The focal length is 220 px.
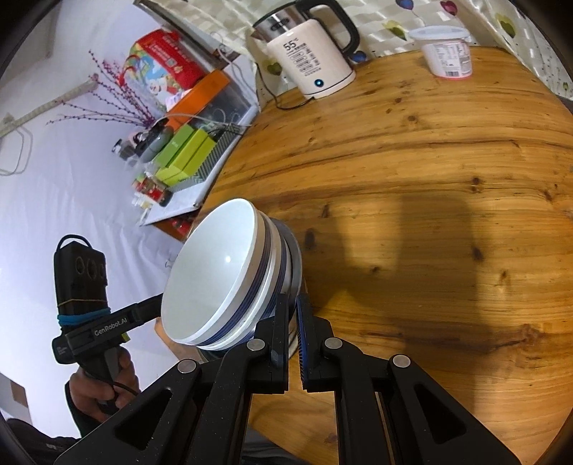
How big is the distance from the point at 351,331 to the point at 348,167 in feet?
0.635

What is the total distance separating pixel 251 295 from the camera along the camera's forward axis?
4.33 inches

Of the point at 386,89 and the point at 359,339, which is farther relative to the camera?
the point at 386,89

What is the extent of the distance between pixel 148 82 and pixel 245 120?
1.365 feet

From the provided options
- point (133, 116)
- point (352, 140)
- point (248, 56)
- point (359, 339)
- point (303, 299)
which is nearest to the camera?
point (303, 299)

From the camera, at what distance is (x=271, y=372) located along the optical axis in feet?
0.218

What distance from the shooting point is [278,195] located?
31.8 centimetres

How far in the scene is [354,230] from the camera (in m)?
0.214

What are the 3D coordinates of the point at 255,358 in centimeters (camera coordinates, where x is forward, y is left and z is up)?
(7.0, 1.1, -4.1)

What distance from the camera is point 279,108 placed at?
1.621 ft

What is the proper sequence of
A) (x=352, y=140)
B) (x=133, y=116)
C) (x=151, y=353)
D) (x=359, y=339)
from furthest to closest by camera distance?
(x=151, y=353)
(x=133, y=116)
(x=352, y=140)
(x=359, y=339)

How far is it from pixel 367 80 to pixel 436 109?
21.1 cm

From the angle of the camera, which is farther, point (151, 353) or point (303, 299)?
point (151, 353)

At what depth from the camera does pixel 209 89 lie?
56.6 cm

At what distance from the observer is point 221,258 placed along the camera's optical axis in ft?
0.586

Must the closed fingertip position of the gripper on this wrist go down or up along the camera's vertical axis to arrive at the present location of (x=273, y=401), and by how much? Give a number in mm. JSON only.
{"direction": "down", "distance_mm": 118}

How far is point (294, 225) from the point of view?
269 millimetres

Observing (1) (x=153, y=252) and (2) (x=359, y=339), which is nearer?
(2) (x=359, y=339)

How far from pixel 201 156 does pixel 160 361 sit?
1238mm

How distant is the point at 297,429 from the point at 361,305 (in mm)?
130

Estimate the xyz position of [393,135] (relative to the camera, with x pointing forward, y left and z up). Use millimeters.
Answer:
(239, -140, 141)

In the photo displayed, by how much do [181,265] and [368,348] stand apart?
17.3cm

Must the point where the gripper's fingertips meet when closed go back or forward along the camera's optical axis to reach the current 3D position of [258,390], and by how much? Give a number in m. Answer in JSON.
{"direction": "back", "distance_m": 0.065}

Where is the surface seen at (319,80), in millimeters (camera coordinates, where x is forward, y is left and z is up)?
(377, -71, 349)

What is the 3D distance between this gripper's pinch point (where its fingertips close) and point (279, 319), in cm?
3.7

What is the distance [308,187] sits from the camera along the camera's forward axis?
0.288 metres

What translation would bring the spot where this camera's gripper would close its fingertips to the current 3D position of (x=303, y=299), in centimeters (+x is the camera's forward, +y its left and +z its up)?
(-2.0, -0.8, 0.8)
